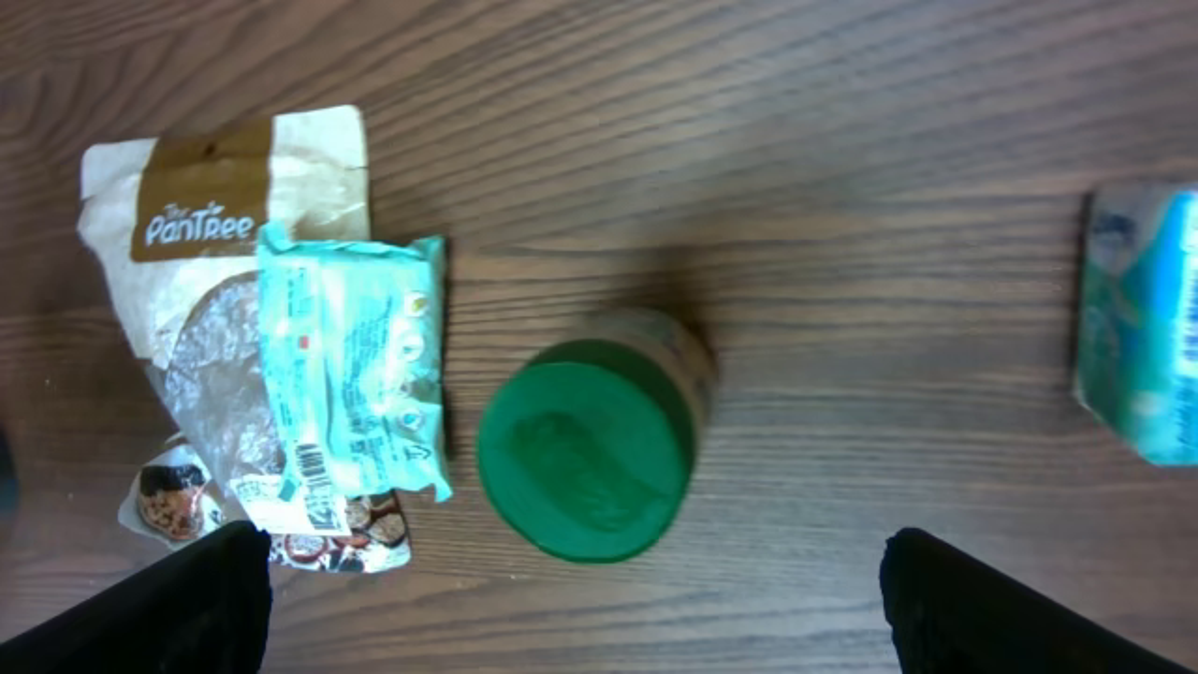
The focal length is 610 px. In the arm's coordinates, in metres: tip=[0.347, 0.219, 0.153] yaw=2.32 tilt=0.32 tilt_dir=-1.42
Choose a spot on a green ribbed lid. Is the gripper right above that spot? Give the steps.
Green ribbed lid: pixel (588, 431)
Where the gripper would land: (681, 369)
Gap right in the picture ≈ -0.024 m
Gap up in the picture ≈ -0.014 m
Picture right, in the arm's axes = (cos(yaw), sin(yaw)) = (cos(2.32), sin(2.32)) = (-0.681, 0.732)
Picture up, in the arm's axes = (-sin(yaw), cos(yaw)) = (-0.732, -0.681)
Move = gap right × picture right + gap up × picture up = -0.024 × (-0.681, 0.732) + (-0.014) × (-0.732, -0.681) = (0.027, -0.008) m
Goal = tip + move = (0.347, 0.219) + (0.027, -0.008) = (0.374, 0.211) m
Distance to move = √(0.027² + (-0.008)²) = 0.028 m
Lined up (within 0.02 m)? 0.028 ≥ 0.02, so no
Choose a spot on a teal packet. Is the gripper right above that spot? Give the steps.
Teal packet: pixel (347, 293)
Where the gripper would land: (681, 369)
Gap right in the picture ≈ -0.136 m
Gap up in the picture ≈ 0.013 m
Picture right, in the arm's axes = (cos(yaw), sin(yaw)) = (cos(2.32), sin(2.32)) = (-0.681, 0.732)
Picture up, in the arm's axes = (-sin(yaw), cos(yaw)) = (-0.732, -0.681)
Move = gap right × picture right + gap up × picture up = -0.136 × (-0.681, 0.732) + 0.013 × (-0.732, -0.681) = (0.083, -0.108) m
Goal = tip + move = (0.347, 0.219) + (0.083, -0.108) = (0.430, 0.111) m
Distance to move = √(0.083² + (-0.108)²) = 0.136 m
Lined up (within 0.02 m)? 0.136 ≥ 0.02, so no
